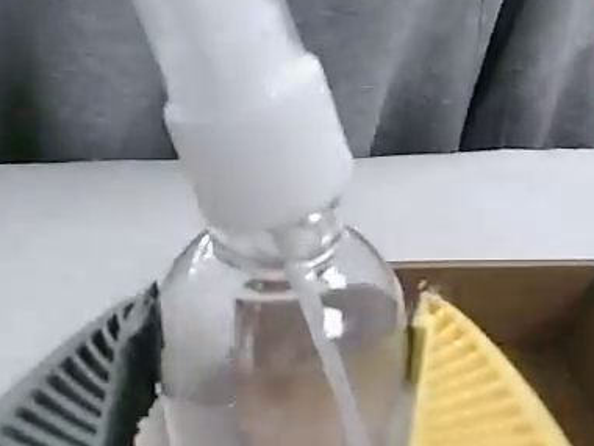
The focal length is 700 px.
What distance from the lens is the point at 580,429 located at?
0.317m

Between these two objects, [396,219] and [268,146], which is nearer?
[268,146]

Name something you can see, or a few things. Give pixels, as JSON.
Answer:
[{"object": "clear bottle", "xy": [268, 402]}]

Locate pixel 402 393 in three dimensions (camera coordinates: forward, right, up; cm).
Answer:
(11.6, 1.7, -2.7)

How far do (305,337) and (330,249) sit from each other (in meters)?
0.014

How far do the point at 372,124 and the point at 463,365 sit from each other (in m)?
0.329

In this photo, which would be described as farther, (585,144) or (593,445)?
(585,144)

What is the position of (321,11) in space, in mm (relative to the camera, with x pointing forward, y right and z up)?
(381, 13, 115)

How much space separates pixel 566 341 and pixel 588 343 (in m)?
0.015

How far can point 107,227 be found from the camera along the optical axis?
0.369 metres

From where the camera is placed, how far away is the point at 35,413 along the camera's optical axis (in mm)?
94

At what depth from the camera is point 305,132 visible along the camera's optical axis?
9.5 centimetres

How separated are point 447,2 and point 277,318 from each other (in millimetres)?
313

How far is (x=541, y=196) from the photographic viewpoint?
43.9cm

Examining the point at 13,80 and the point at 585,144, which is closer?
the point at 13,80

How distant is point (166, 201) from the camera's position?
1.286ft

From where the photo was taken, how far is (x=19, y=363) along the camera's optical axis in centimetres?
30.1

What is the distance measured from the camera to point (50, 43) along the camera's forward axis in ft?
1.237
